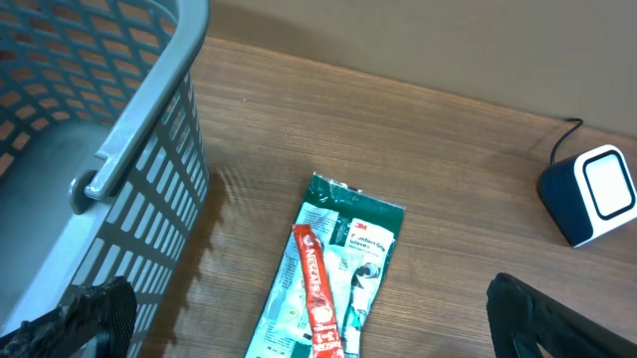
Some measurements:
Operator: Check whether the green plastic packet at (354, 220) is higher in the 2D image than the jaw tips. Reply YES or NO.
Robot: YES
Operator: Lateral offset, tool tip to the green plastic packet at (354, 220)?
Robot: 4.6 centimeters to the right
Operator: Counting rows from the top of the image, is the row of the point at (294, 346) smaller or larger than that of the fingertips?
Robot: Larger
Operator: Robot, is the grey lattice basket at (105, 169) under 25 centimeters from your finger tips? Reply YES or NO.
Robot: YES
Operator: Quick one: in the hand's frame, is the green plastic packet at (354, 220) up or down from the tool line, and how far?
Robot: 16.7 centimeters down
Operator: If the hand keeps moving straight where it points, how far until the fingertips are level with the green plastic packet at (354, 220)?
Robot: About 29.5 centimeters
